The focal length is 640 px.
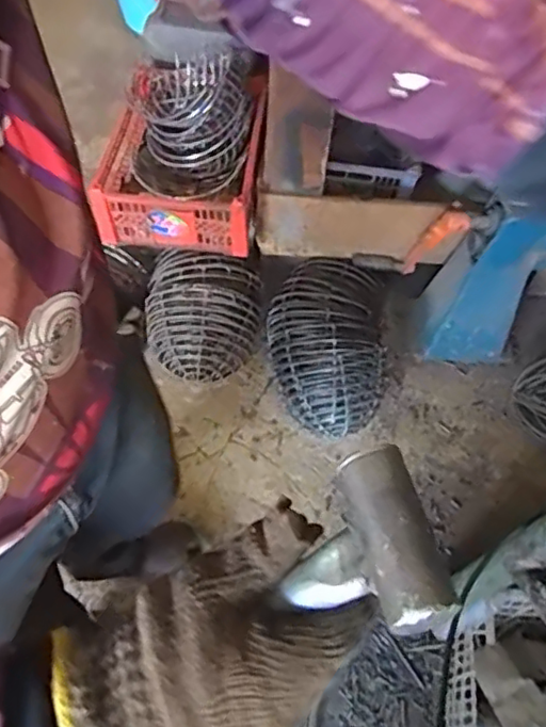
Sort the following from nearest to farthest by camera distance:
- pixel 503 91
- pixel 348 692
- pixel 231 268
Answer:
pixel 503 91 → pixel 348 692 → pixel 231 268

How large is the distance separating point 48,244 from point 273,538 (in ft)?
0.575

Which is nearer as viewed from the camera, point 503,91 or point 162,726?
point 503,91

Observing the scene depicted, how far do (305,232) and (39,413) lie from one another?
1161 mm

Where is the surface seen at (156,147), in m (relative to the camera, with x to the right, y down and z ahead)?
(-0.258, -0.479, 1.409)

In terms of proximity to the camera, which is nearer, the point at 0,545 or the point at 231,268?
the point at 0,545

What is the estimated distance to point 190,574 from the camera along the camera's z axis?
0.304 m

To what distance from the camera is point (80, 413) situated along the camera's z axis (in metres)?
0.352

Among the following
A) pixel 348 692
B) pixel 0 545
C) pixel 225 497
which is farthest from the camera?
pixel 225 497

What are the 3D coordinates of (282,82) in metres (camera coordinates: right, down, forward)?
(0.017, -0.522, 1.164)

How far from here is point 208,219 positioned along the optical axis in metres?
1.300

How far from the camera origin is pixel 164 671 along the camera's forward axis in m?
0.284

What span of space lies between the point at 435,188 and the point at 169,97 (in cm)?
64.8

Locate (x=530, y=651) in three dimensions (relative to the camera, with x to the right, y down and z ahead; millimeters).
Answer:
(405, 451, 1009)

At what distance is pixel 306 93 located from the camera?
1152 millimetres

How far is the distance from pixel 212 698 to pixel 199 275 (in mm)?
1128

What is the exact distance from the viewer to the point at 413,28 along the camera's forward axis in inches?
10.28

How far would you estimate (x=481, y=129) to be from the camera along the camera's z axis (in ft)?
0.865

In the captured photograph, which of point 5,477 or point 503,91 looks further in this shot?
point 5,477

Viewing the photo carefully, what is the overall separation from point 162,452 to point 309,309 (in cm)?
72.2

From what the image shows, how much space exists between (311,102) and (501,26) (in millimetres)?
985

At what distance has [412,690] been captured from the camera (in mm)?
1092

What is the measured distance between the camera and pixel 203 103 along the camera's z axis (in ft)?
4.435
